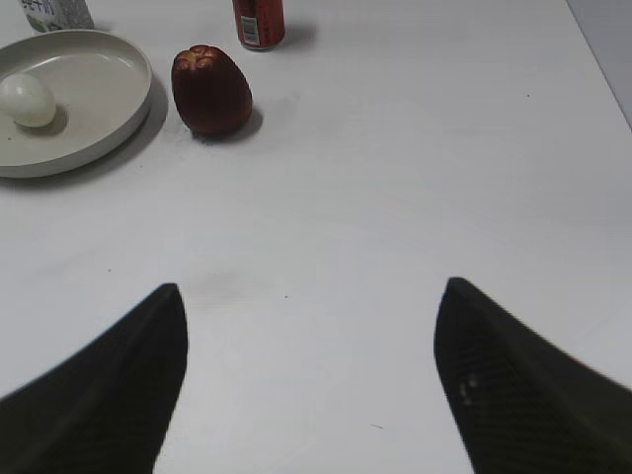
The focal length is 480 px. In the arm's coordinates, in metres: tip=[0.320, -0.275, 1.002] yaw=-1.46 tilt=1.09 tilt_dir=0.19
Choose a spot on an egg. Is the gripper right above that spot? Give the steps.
Egg: pixel (27, 100)
Where the gripper would land: below the picture
Offset right in the picture: about -0.275 m
Offset up in the picture: about 0.304 m
Picture right, in the arm's axes = (cos(yaw), sin(yaw)) = (cos(-1.46), sin(-1.46)) = (0.111, -0.994)
Picture up, in the arm's axes = (-sin(yaw), cos(yaw)) = (0.994, 0.111)
Move = offset right * picture right + offset up * picture up = -0.275 * (0.111, -0.994) + 0.304 * (0.994, 0.111) = (0.272, 0.307) m
New position = tip + move = (0.320, -0.275) + (0.272, 0.307) = (0.592, 0.032) m
Length of the move = sqrt(0.272^2 + 0.307^2) = 0.410 m
Lined up (within 0.02 m)? 0.410 >= 0.02, so no
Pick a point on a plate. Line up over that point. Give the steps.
Plate: pixel (109, 109)
Where the gripper would land: below the picture
Offset right in the picture: about -0.220 m
Offset up in the picture: about 0.326 m
Picture right, in the arm's axes = (cos(yaw), sin(yaw)) = (cos(-1.46), sin(-1.46)) = (0.111, -0.994)
Picture up, in the arm's axes = (-sin(yaw), cos(yaw)) = (0.994, 0.111)
Move = offset right * picture right + offset up * picture up = -0.220 * (0.111, -0.994) + 0.326 * (0.994, 0.111) = (0.300, 0.255) m
New position = tip + move = (0.320, -0.275) + (0.300, 0.255) = (0.620, -0.020) m
Length of the move = sqrt(0.300^2 + 0.255^2) = 0.394 m
Lined up before moving (within 0.02 m)? 0.394 >= 0.02, so no
